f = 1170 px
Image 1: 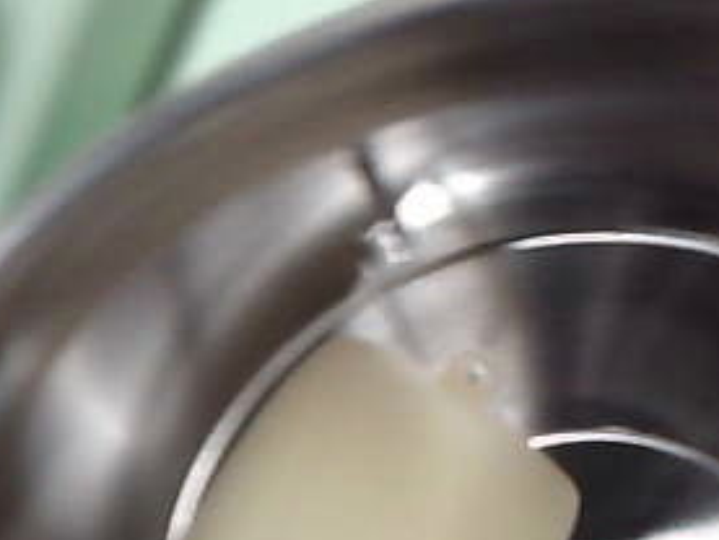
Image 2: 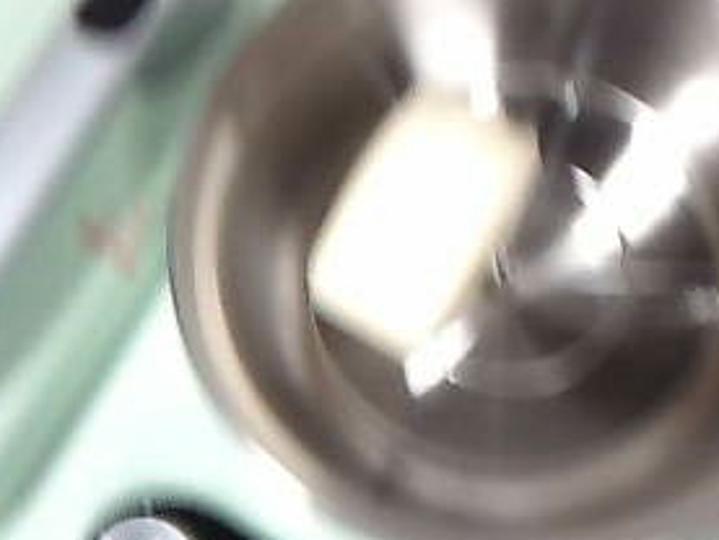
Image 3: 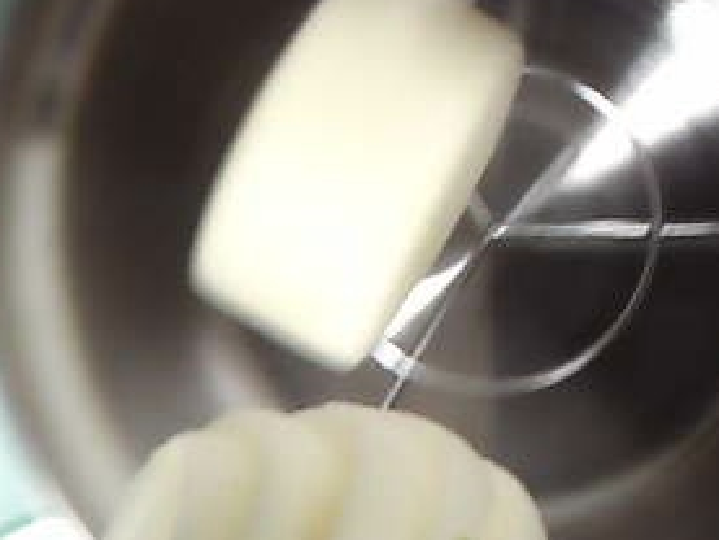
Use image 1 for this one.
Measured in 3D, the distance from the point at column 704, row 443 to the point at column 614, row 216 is 33 millimeters.
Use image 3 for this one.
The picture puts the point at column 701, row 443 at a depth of 204 millimeters.
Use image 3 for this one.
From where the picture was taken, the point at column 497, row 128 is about 191 millimeters away.
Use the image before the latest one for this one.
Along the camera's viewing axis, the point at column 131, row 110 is 301 millimeters out.
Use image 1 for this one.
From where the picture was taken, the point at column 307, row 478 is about 100 millimeters away.
